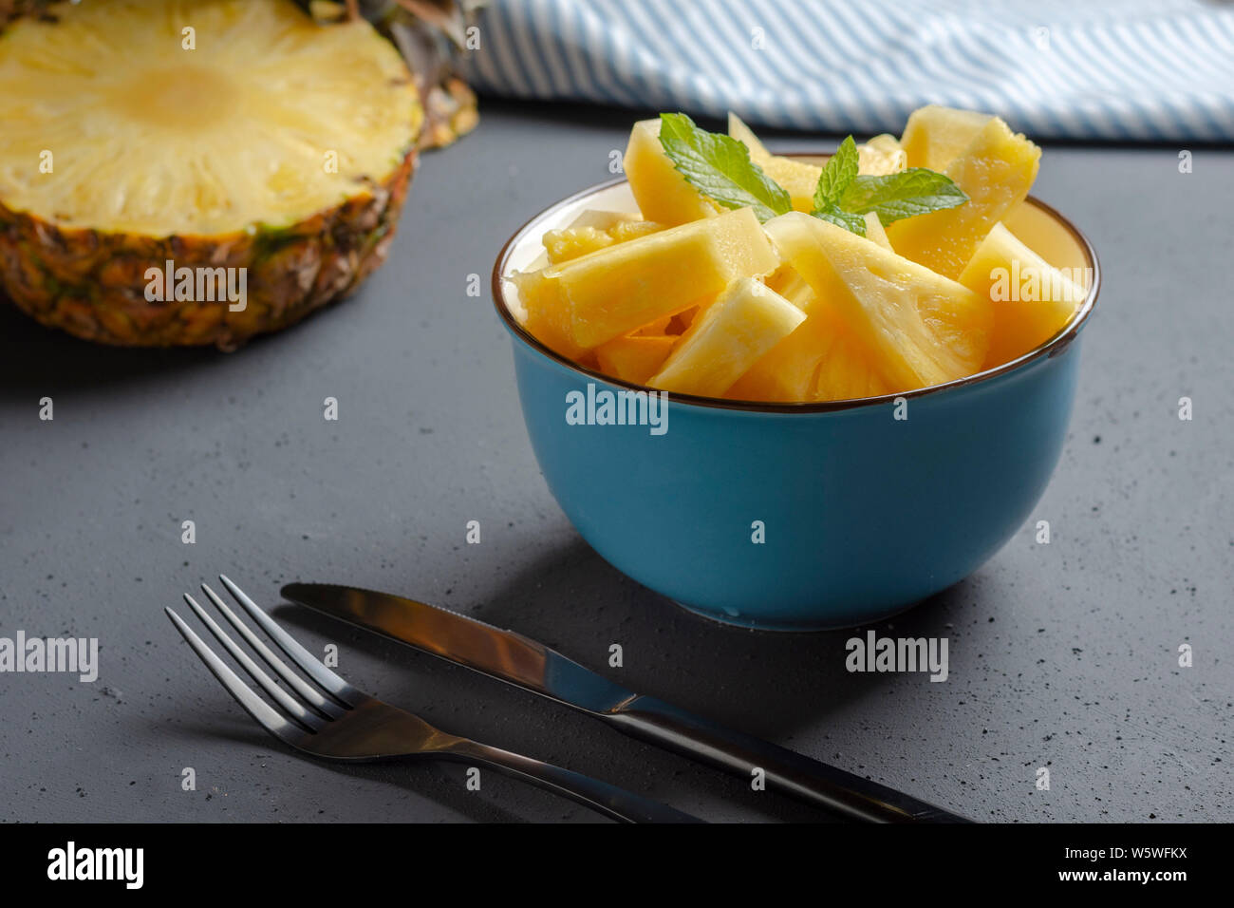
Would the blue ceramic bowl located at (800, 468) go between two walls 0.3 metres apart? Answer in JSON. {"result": true}
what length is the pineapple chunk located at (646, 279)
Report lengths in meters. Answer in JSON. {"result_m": 0.056}
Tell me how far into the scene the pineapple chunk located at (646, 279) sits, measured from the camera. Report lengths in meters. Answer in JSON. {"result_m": 0.409}
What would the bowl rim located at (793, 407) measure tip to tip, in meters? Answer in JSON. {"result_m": 0.131}
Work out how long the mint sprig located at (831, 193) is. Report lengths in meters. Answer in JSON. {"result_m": 0.071}
